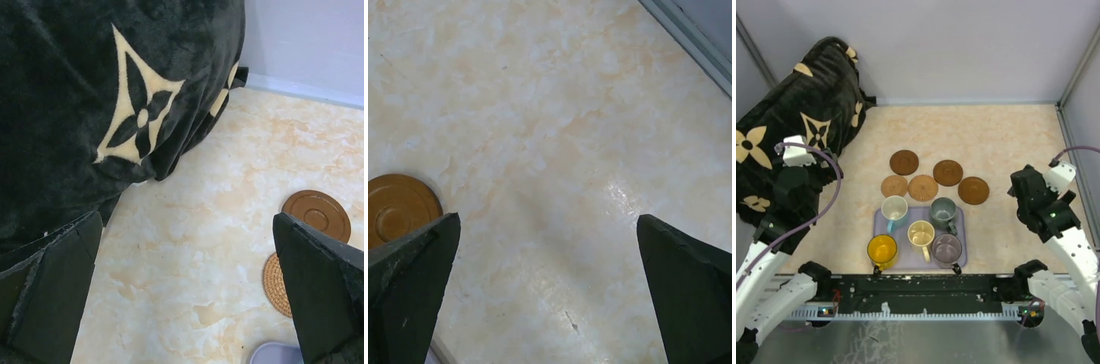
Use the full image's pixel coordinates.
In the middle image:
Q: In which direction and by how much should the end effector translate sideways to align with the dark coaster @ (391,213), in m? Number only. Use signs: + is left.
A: +0.175
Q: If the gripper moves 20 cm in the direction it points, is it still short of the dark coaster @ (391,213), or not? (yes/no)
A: no
